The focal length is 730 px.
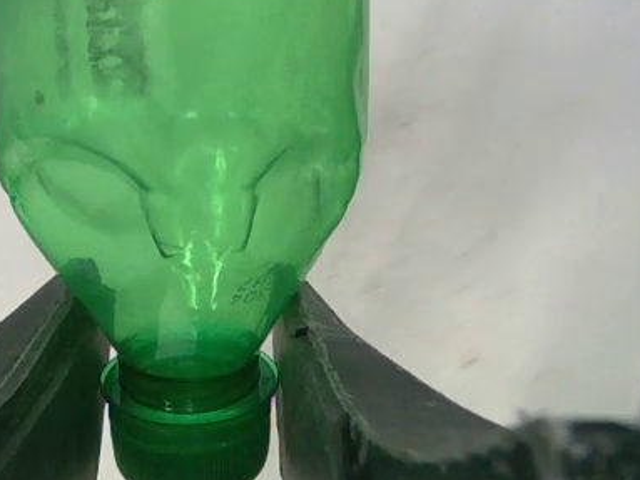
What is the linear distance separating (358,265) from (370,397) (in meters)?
0.44

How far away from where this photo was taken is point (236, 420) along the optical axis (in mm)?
110

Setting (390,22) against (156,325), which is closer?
(156,325)

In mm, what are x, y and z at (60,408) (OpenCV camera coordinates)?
(-36, 24, 99)

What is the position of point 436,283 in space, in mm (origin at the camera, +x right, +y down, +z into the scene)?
(76, 29, 506)

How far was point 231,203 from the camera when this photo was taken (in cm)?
9.8

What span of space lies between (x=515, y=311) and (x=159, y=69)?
429 millimetres

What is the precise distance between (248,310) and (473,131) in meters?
0.49

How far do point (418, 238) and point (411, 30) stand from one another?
8.62 inches

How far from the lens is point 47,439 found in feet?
0.30

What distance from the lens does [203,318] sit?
0.10 metres

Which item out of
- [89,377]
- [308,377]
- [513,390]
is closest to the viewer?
[308,377]

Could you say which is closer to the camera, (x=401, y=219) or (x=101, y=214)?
(x=101, y=214)

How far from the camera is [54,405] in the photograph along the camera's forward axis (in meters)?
0.10

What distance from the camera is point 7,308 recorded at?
1.782ft

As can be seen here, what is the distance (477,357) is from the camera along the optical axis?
47.4 centimetres

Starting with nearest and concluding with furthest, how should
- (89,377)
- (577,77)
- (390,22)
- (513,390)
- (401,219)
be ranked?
1. (89,377)
2. (513,390)
3. (401,219)
4. (577,77)
5. (390,22)

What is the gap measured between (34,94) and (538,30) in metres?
0.60

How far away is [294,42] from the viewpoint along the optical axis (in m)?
0.10

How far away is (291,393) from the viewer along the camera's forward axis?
0.364 feet

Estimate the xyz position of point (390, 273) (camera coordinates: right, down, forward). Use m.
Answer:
(0.046, 0.023, 0.516)

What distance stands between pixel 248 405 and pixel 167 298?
23 millimetres

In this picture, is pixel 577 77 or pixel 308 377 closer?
pixel 308 377
